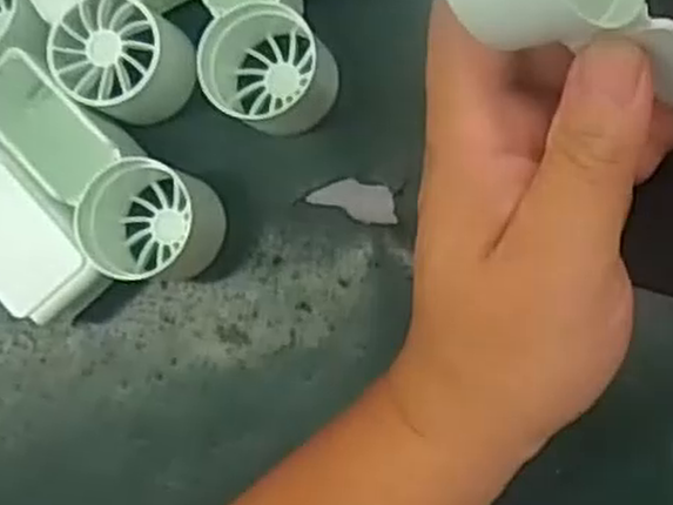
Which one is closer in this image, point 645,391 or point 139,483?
point 645,391

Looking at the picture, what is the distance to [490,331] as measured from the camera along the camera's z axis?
21.7 centimetres

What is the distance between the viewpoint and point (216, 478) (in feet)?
1.098

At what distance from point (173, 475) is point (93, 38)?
0.499 feet

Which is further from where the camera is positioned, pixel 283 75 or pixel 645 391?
pixel 283 75

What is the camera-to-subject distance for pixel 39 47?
33.2 centimetres

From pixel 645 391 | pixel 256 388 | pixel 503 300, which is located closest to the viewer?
pixel 503 300

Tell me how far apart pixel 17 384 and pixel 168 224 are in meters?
0.080

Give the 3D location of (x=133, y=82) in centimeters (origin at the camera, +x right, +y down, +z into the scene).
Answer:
(-6.6, -5.7, 32.2)

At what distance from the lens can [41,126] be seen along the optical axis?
0.363 metres

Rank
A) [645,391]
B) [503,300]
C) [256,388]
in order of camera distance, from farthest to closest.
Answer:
[256,388] → [645,391] → [503,300]

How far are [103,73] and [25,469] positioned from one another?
0.144 metres

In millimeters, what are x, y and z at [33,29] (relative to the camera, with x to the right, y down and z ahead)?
(-101, -77, 334)

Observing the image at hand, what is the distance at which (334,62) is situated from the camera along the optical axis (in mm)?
333

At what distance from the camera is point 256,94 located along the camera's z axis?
338mm

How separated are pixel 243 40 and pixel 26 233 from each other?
3.91 inches

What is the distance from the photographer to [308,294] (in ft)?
1.089

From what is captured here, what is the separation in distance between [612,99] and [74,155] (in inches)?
9.11

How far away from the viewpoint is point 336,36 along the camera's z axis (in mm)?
337

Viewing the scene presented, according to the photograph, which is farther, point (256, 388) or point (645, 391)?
point (256, 388)

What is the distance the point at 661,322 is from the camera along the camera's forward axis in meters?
0.297

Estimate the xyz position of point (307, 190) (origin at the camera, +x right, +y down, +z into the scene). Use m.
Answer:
(-0.009, -0.022, 0.334)

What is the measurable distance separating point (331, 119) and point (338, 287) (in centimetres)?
6.1
